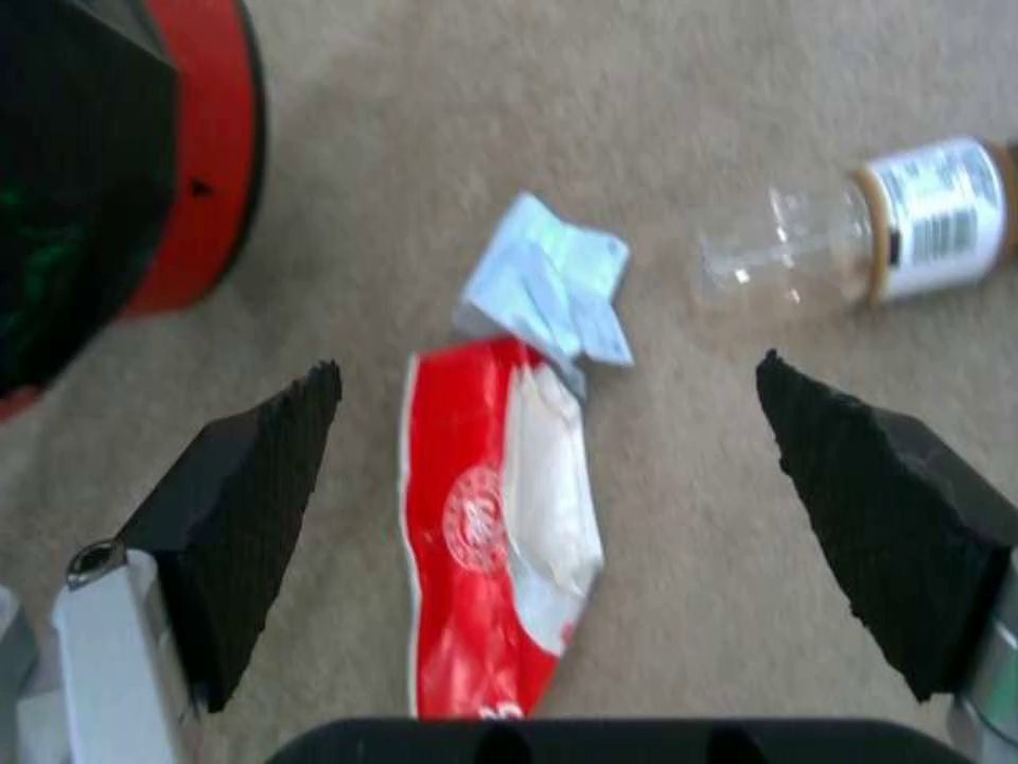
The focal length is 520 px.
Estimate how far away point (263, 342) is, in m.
0.370
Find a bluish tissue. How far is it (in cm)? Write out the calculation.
Position in the image: (553, 280)
Endpoints: (483, 253), (624, 333)
Apparent size = √((624 - 483)² + (333 - 253)²) = 162 px
Actual size ≈ 9.5 cm
Depth = focal length × actual size / apparent size = 520 × 9.5 / 162 = 30.5 cm
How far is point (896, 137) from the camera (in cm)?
29.2
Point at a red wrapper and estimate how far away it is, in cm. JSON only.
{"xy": [489, 531], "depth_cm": 25.6}
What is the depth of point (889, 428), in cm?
8.8
